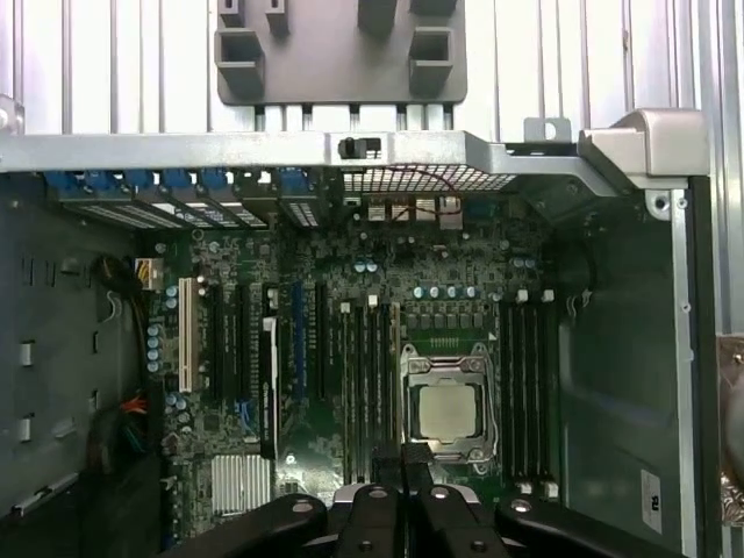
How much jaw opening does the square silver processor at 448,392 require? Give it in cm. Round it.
It's about 7 cm across.
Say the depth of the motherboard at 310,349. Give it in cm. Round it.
36 cm or so.
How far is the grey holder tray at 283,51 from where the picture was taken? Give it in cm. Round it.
Looks like 38 cm.
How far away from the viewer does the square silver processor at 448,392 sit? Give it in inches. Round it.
It's about 14 in away.
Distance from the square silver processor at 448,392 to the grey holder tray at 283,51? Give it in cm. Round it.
Roughly 31 cm in a straight line.
